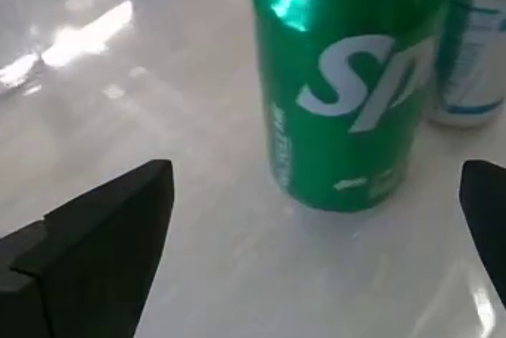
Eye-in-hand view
Which way and how far, on each of its three axes, should the hand travel to reach the green can near [350, 52]?
A. 10 millimeters to the right, 20 millimeters down, 43 millimeters forward
B. 10 millimeters to the right, 20 millimeters up, 43 millimeters forward
Answer:
B
